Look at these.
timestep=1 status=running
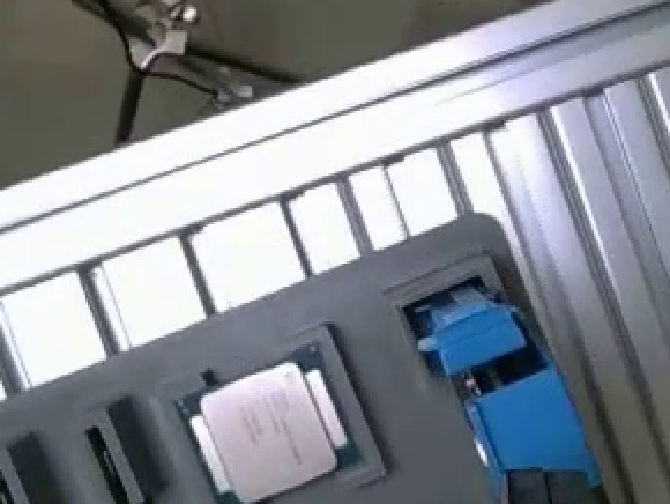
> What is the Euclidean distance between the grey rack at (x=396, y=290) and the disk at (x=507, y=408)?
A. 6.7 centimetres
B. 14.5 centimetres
B. 14.5 centimetres
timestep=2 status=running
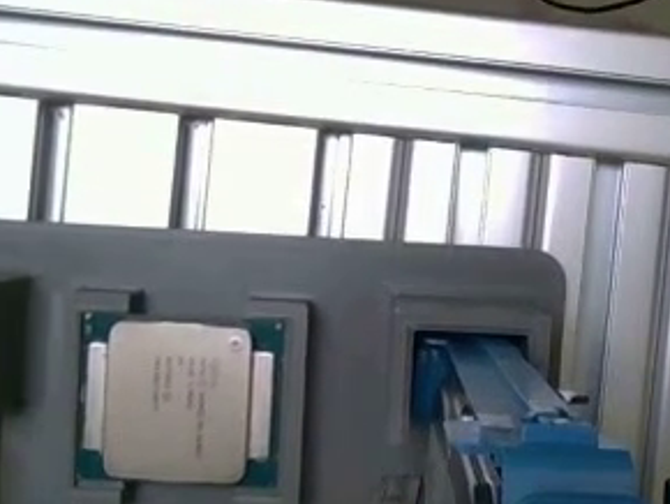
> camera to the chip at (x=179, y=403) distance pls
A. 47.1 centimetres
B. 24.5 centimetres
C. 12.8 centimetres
B. 24.5 centimetres
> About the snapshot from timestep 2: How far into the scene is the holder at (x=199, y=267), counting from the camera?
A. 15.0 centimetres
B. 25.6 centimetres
B. 25.6 centimetres
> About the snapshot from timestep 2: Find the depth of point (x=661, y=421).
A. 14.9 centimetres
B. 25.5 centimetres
B. 25.5 centimetres
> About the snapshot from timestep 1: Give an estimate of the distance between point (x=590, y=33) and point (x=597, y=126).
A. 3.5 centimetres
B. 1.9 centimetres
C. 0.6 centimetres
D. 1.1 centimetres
A. 3.5 centimetres
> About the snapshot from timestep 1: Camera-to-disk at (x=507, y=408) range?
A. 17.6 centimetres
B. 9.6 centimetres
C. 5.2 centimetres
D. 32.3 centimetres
A. 17.6 centimetres
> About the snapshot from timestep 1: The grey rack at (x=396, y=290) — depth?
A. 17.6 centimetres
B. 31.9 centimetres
B. 31.9 centimetres
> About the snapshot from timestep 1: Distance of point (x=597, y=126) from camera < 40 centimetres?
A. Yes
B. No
A. Yes
